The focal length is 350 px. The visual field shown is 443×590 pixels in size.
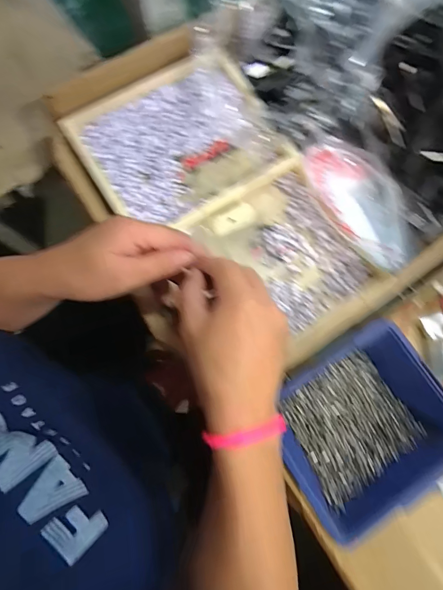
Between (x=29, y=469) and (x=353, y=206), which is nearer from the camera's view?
(x=29, y=469)

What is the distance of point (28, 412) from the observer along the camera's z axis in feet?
0.801

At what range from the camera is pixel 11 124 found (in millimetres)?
400

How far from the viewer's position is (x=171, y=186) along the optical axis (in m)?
0.375

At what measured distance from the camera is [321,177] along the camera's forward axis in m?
0.360

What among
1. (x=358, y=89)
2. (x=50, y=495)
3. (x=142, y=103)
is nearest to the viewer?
(x=50, y=495)

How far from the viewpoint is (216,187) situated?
377 mm

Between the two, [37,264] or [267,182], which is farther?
[267,182]

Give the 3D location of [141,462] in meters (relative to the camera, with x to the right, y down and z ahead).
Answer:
(-0.091, 0.192, 0.412)

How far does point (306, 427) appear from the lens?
318 millimetres

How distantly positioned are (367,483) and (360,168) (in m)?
0.292

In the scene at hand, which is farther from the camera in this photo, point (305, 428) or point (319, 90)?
point (319, 90)

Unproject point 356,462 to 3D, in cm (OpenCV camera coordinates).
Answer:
(11.9, 14.6, 30.9)

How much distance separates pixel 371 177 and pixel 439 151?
0.061m

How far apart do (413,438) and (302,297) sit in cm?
15.8

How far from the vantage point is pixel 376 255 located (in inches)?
12.84

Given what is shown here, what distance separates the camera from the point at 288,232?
1.205 feet

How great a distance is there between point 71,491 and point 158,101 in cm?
37.1

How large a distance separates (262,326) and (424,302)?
8.57 inches

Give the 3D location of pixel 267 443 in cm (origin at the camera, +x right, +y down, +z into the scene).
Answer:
(3.3, 10.6, 25.5)

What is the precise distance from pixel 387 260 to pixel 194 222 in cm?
19.2

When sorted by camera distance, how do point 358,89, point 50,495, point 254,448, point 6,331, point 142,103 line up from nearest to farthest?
point 50,495 < point 254,448 < point 6,331 < point 358,89 < point 142,103

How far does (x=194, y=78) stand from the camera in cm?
38.4
